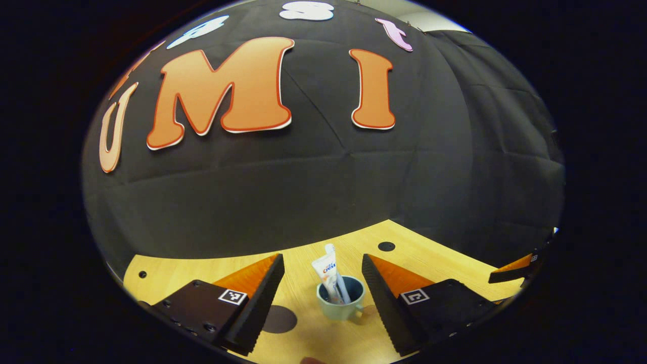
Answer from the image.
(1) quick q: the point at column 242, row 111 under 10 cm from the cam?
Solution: nope
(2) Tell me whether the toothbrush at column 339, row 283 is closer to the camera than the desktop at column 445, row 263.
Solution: yep
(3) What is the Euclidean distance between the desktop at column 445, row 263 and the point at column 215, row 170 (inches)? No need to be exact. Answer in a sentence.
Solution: distance from the desktop at column 445, row 263 to the point at column 215, row 170 is roughly 27 in
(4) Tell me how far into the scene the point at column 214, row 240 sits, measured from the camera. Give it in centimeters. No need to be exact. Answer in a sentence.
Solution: Looking through the camera, the point at column 214, row 240 is about 37 cm away.
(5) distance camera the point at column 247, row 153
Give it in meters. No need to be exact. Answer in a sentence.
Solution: The z-distance from the camera to the point at column 247, row 153 is 0.34 m.
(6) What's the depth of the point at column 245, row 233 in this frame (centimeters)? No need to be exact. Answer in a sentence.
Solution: The distance between the lens and the point at column 245, row 233 is 40 cm.
